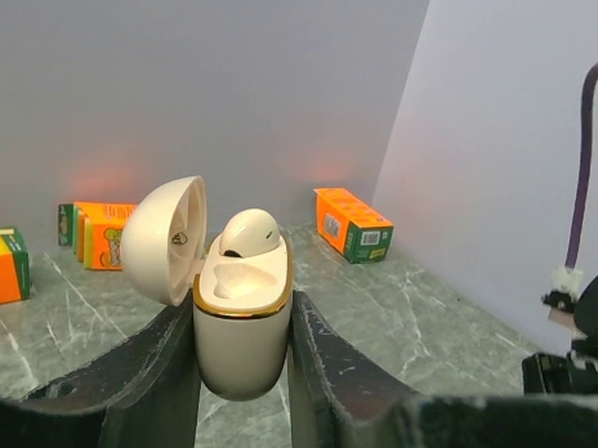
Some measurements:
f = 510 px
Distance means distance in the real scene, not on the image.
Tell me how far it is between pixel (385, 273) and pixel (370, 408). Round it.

~79 cm.

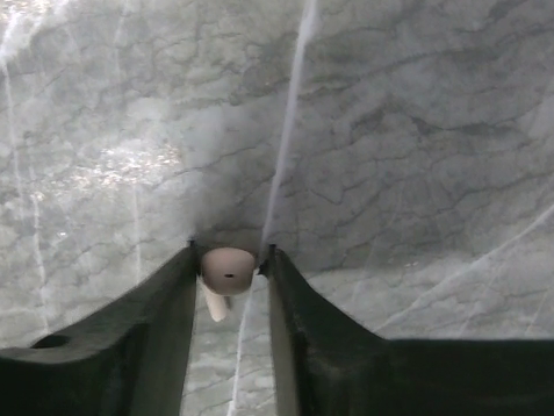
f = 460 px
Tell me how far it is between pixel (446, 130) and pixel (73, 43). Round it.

~10 cm.

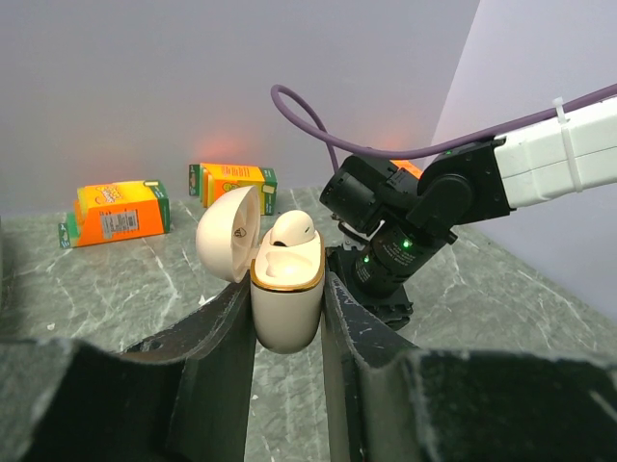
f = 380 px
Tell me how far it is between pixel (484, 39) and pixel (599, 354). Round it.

~63 cm.

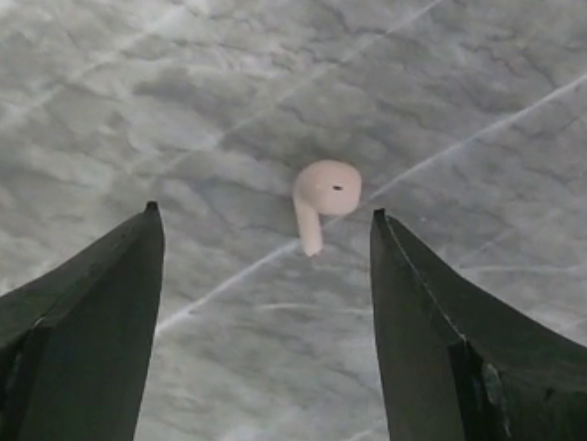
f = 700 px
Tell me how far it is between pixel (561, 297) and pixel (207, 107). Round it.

~13 cm.

